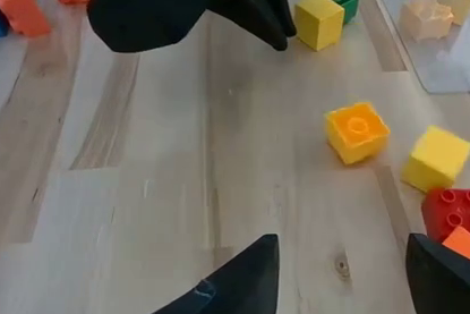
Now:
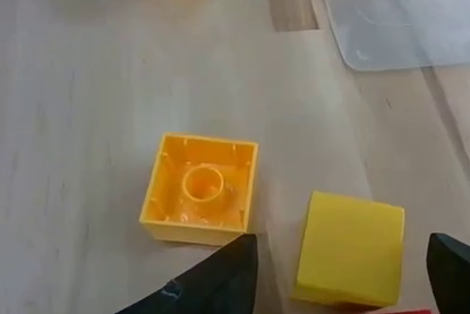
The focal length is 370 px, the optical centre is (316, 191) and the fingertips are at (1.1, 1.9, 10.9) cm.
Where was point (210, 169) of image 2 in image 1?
[360, 120]
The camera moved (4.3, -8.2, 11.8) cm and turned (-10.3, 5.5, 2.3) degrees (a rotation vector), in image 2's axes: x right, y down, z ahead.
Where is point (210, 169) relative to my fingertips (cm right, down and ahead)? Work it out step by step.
Match in image 1: (360, 120)
Lens distortion: small
Corrected for the turn = (360, 120) rotated by (10.3, -5.5, -2.3) degrees = (321, 47)
Shift in y = 47 − 169 = -122 px
Pixels from centre = 47 − 191 = -144 px
Depth = (focal length × move down − pixels from centre × move ahead) ÷ shift = (370 × (-8.2) − (-144) × 11.8) ÷ (-122) = (-3034 − (-1699.2)) ÷ (-122) = -1334.8 ÷ (-122) = 10.9 cm
Right of the camera = (x − centre x) × depth ÷ focal length = (210 − 316) × 10.9 ÷ 370 = -3.1 cm
Down from the camera = (y − centre y) × depth ÷ focal length = (169 − 191) × 10.9 ÷ 370 = -0.6 cm
From the fingertips = (right, down, depth) − fingertips = (-3.1, -0.6, 10.9) − (1.1, 1.9, 10.9) = (-4.2, -2.5, 0.0) cm
Would closing now pinch that exact spot? no
